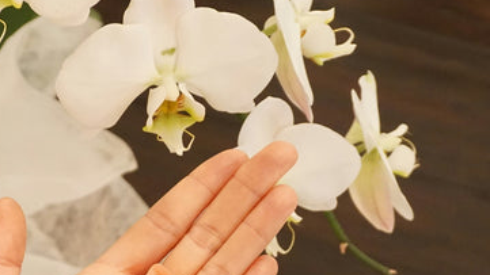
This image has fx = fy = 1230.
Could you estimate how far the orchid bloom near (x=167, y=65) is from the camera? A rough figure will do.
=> 58 cm.
